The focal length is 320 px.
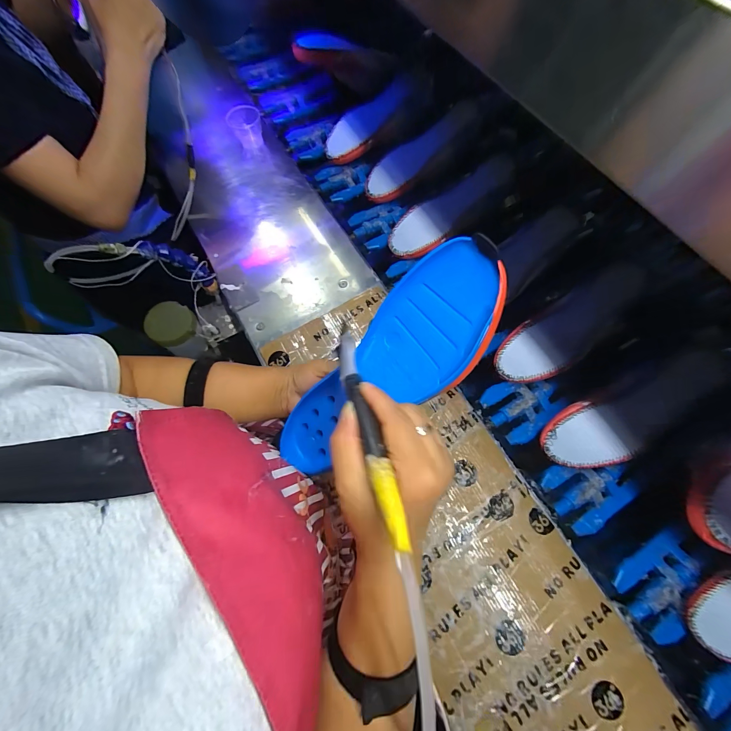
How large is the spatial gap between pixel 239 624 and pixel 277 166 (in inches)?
28.66

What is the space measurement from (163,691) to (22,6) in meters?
1.072

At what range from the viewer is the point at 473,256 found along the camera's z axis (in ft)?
0.853

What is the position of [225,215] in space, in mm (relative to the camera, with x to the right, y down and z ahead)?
(-270, -287, 613)

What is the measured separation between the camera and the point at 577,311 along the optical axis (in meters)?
0.480

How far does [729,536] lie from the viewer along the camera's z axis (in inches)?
13.19

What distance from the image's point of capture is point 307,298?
1.756 ft

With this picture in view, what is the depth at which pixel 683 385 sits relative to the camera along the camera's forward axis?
0.423 m

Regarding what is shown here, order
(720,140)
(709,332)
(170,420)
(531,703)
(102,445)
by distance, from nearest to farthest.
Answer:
1. (102,445)
2. (170,420)
3. (531,703)
4. (720,140)
5. (709,332)

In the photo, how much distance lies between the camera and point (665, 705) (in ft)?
1.153

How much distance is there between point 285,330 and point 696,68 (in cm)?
64.3

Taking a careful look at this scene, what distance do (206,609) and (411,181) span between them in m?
0.669

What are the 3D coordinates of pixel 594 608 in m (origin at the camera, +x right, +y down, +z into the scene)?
(0.272, 0.289, 0.380)

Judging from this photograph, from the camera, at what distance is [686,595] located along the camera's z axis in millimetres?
408

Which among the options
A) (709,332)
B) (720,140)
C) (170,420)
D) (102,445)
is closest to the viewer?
(102,445)

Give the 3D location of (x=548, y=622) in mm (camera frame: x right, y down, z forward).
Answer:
(215, 303, 377)

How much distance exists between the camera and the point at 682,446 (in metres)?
0.467

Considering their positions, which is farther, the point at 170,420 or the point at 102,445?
the point at 170,420

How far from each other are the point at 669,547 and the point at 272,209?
2.684 ft

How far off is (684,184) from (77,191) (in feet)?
2.874

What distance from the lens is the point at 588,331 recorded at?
1.554ft

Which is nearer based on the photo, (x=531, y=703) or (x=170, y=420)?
(x=170, y=420)

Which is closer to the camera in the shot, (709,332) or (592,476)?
(592,476)
